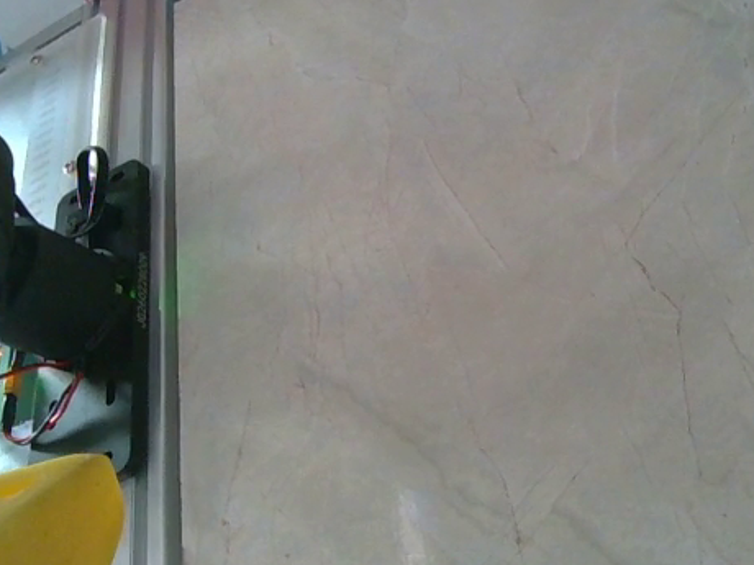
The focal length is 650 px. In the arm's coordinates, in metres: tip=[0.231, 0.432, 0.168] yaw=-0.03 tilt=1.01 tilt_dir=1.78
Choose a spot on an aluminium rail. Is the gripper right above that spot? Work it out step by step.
Aluminium rail: at (164, 210)
Where the gripper would land: (599, 549)
Error right in the picture ~ -0.234 m
Error up in the picture ~ 0.193 m
Picture right, in the arm's axes = (cos(yaw), sin(yaw)) = (cos(-0.03), sin(-0.03)) = (1.000, -0.030)
Picture up, in the arm's axes = (-sin(yaw), cos(yaw)) = (0.030, 1.000)
Move = error right * picture right + error up * picture up = -0.234 * (1.000, -0.030) + 0.193 * (0.030, 1.000) = (-0.228, 0.200) m
New position = tip + move = (0.231, 0.432) + (-0.228, 0.200) = (0.003, 0.632) m
Length of the move = sqrt((-0.228)**2 + 0.200**2) = 0.303 m
Lined up (within 0.02 m)? 0.303 >= 0.02, so no
